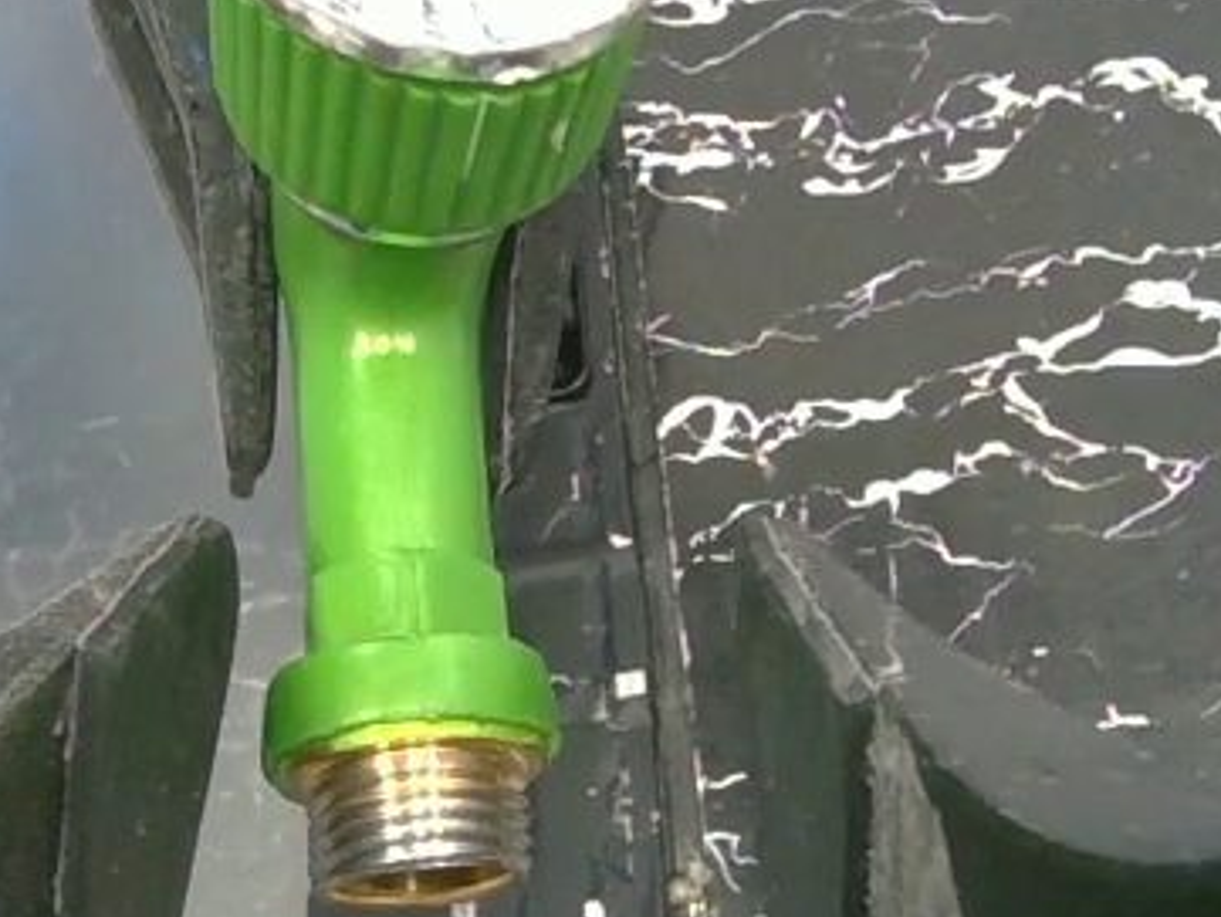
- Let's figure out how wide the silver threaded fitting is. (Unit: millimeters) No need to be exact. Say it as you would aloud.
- Twenty millimetres
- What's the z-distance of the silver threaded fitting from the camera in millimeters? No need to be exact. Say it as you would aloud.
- One hundred twenty-six millimetres
